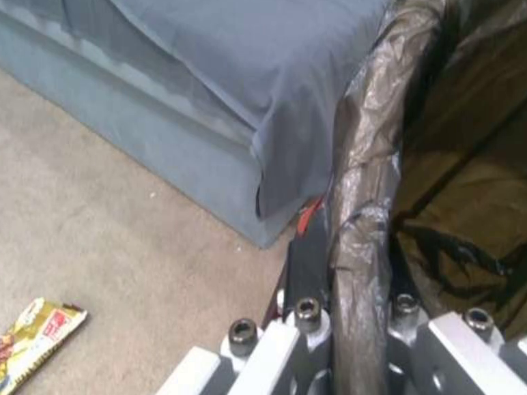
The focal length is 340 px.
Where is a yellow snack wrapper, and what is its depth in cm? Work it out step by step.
Position in the image: (22, 352)
Endpoints: (2, 335), (37, 369)
Span in pixels = √((37 − 2)² + (369 − 335)²) = 49 px
Physical span ≈ 7.3 cm
Distance = focal length × physical span / span in pixels = 340 × 7.3 / 49 = 50.7 cm
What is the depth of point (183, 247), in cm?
65.8
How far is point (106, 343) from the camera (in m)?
0.52
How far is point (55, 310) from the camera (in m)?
0.52
